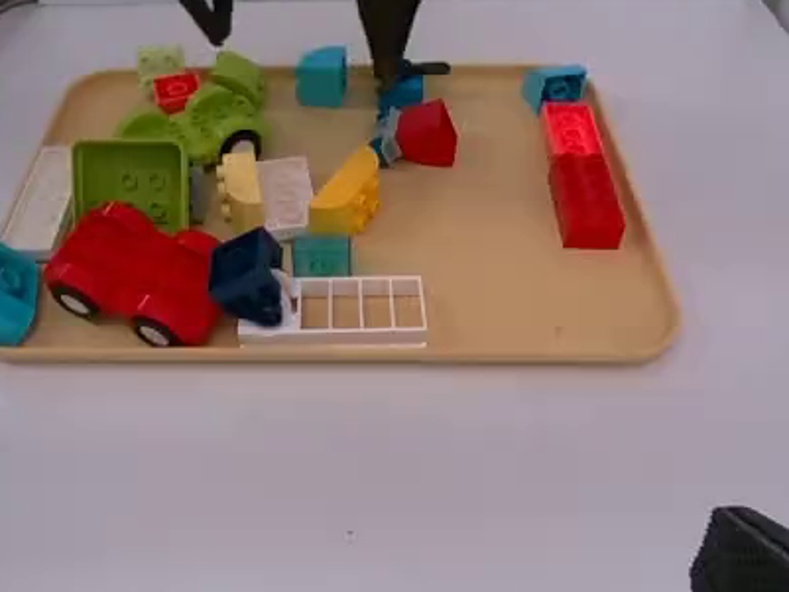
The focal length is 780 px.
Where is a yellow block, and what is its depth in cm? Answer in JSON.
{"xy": [347, 203], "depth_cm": 43.5}
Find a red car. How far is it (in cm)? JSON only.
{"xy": [115, 268], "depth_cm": 39.7}
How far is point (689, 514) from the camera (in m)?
0.34
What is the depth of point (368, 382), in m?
0.39
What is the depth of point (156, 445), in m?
0.37
